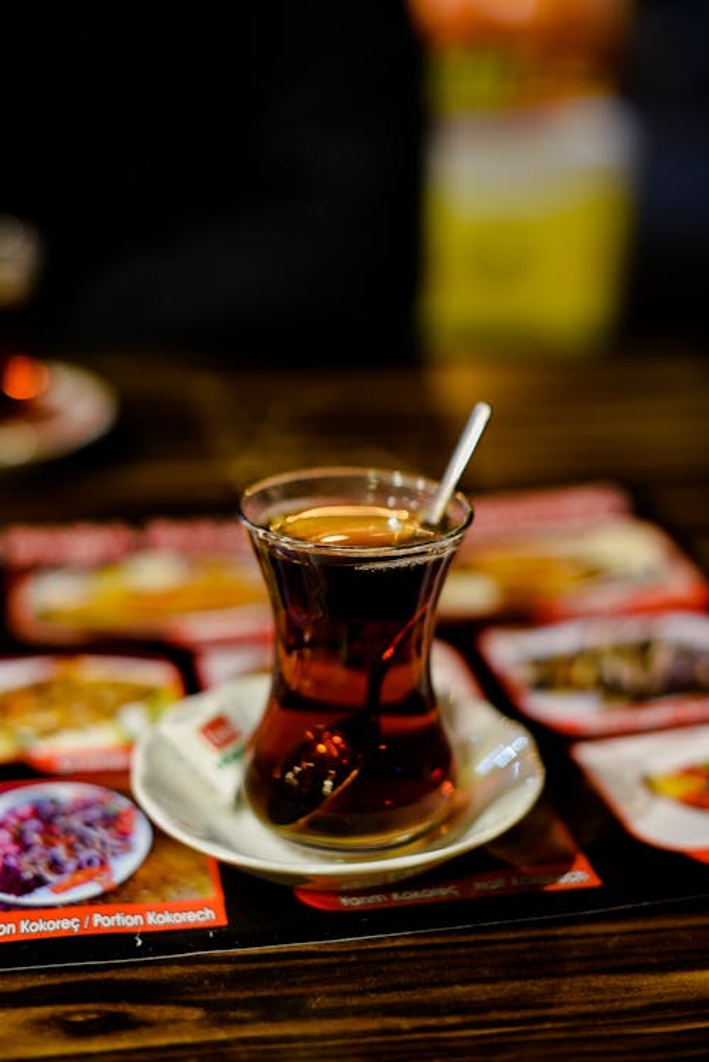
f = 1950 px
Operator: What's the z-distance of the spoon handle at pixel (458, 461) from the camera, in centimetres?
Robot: The depth is 49.7 centimeters.
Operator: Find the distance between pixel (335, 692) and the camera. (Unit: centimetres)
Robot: Depth: 49.8 centimeters.
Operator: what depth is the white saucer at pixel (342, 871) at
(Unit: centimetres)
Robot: The depth is 47.0 centimeters.
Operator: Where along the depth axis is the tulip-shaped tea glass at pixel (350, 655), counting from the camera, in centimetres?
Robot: 49.6 centimeters, roughly.
